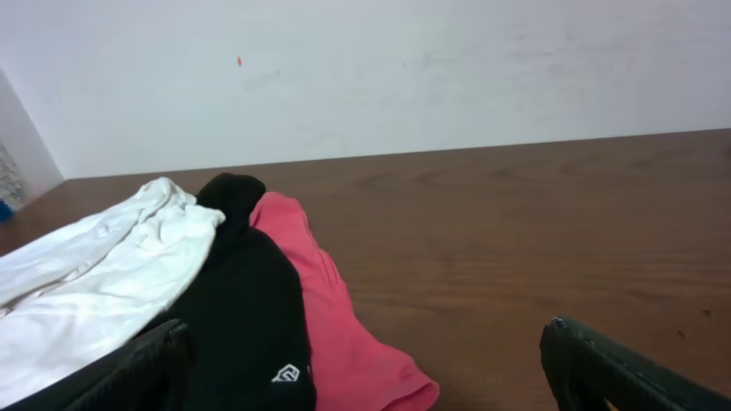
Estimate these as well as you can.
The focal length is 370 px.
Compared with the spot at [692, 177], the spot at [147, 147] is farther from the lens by 14.0 cm.
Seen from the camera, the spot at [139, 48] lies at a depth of 53.5 cm.
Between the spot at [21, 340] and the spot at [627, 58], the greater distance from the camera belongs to the spot at [627, 58].
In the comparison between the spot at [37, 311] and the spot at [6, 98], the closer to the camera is the spot at [37, 311].
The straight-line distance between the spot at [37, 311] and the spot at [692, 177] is 72.6 cm.
